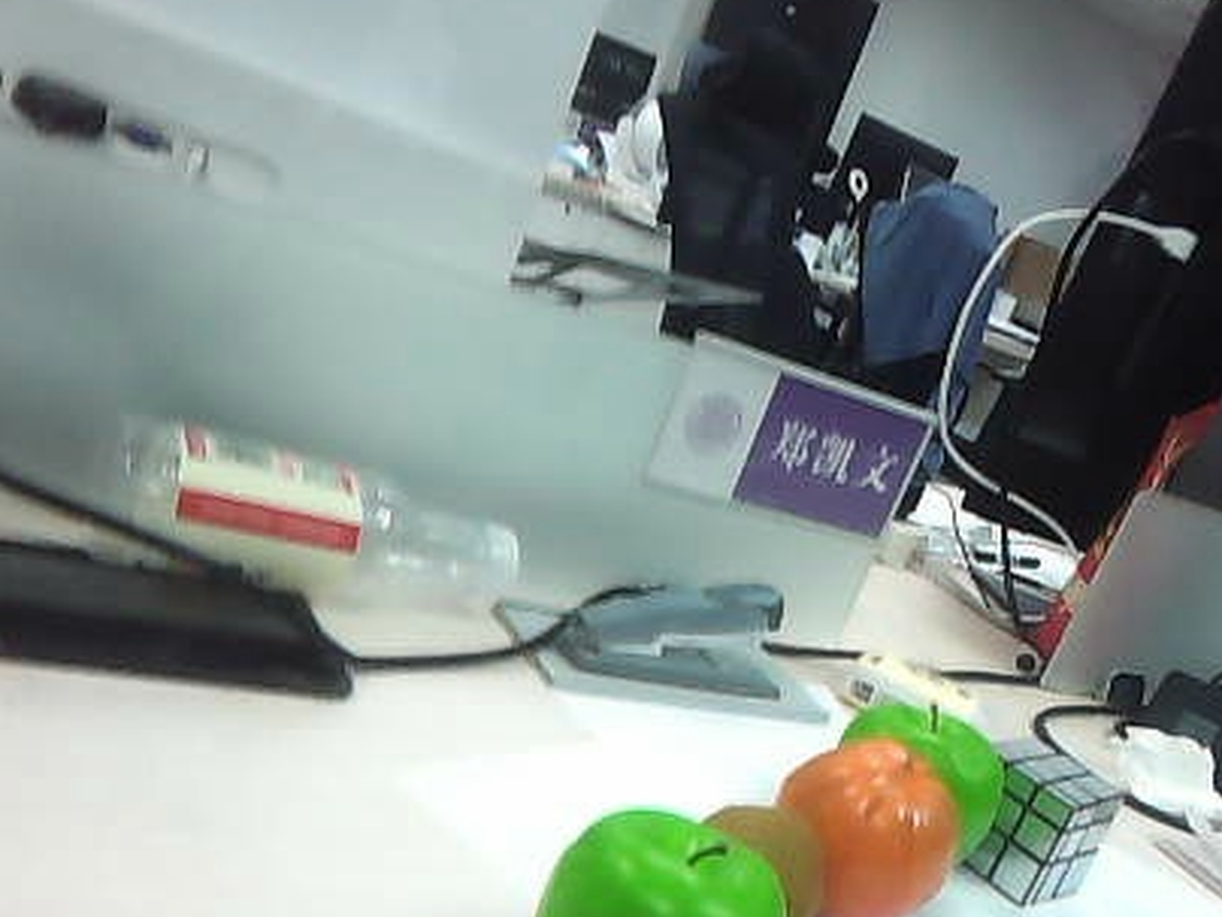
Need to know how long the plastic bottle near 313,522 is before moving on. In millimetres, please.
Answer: 197
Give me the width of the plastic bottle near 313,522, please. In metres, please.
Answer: 0.063
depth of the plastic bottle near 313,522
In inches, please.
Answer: 25.0
